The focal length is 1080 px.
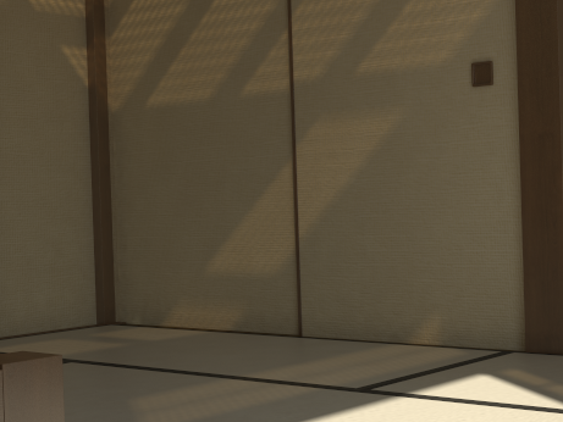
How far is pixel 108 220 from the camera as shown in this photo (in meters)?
6.10

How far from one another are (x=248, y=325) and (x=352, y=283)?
2.42 feet

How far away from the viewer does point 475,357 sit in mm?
4163

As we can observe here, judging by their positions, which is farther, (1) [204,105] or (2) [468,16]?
(1) [204,105]

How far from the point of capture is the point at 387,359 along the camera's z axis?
4.24 m

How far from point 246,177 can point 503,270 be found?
1.56m

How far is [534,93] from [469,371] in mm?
1149

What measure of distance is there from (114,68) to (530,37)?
2697 mm

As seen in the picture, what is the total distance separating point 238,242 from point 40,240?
1109mm

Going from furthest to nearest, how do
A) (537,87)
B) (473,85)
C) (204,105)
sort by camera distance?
(204,105), (473,85), (537,87)

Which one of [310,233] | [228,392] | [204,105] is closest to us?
[228,392]

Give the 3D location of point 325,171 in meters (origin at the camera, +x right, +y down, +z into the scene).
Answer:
(0.21, -0.18, 5.06)

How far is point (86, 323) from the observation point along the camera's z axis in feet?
19.9

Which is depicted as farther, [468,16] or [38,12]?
[38,12]

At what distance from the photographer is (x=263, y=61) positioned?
535 centimetres

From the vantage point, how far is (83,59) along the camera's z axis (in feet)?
20.0

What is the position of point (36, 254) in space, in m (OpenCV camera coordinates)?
(-1.28, 0.23, 5.85)

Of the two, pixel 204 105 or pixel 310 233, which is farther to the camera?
pixel 204 105

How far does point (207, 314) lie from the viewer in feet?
18.6

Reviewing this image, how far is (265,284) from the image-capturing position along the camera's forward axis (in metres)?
5.38

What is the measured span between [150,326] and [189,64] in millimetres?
1417

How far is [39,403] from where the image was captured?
210 centimetres

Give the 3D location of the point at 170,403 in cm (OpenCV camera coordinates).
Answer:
(-35, 62, 352)
